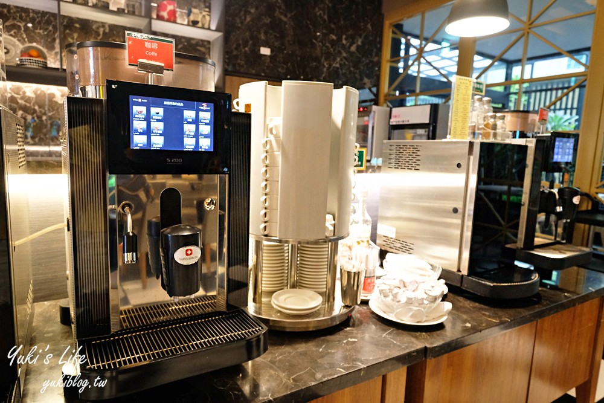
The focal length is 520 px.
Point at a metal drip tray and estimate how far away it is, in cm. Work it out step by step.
Pixel: (165, 311)
Edge pixels: (119, 319), (215, 303)
Apparent size = sqrt((215 - 119)**2 + (319 - 303)**2) = 97 px
Real size ~ 24.2 cm
Depth = focal length * real size / apparent size = 520 * 24.2 / 97 = 129.7 cm
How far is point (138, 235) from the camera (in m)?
1.258
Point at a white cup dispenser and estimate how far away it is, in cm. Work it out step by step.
Pixel: (299, 195)
Edge pixels: (295, 329), (302, 83)
Apparent size = sqrt((302 - 295)**2 + (329 - 83)**2) = 246 px
Real size ~ 70.8 cm
Depth = focal length * real size / apparent size = 520 * 70.8 / 246 = 149.7 cm
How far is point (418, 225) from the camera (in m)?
1.978
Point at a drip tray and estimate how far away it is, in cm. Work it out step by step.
Pixel: (502, 283)
Edge pixels: (461, 283), (539, 281)
Apparent size = sqrt((539 - 461)**2 + (283 - 281)**2) = 78 px
Real size ~ 26.3 cm
Depth = focal length * real size / apparent size = 520 * 26.3 / 78 = 175.3 cm
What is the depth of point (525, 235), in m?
1.953
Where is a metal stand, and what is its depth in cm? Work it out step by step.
Pixel: (328, 296)
Edge pixels: (252, 262), (346, 318)
Apparent size = sqrt((346 - 252)**2 + (318 - 262)**2) = 109 px
Real size ~ 32.6 cm
Depth = focal length * real size / apparent size = 520 * 32.6 / 109 = 155.5 cm
